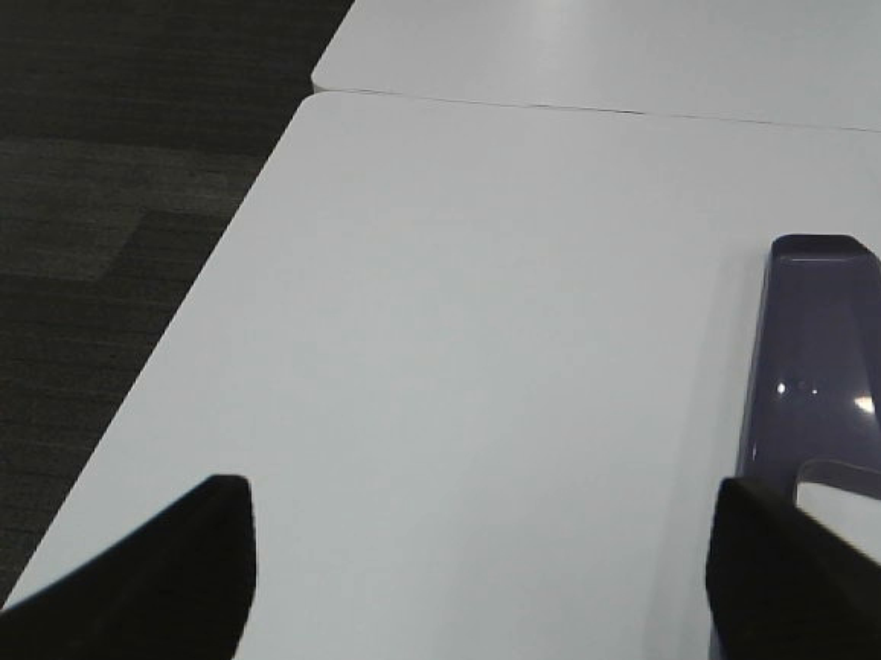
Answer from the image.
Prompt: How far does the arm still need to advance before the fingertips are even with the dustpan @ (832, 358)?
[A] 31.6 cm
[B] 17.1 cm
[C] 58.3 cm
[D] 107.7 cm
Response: A

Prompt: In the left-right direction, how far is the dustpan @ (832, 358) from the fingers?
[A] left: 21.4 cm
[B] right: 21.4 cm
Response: B

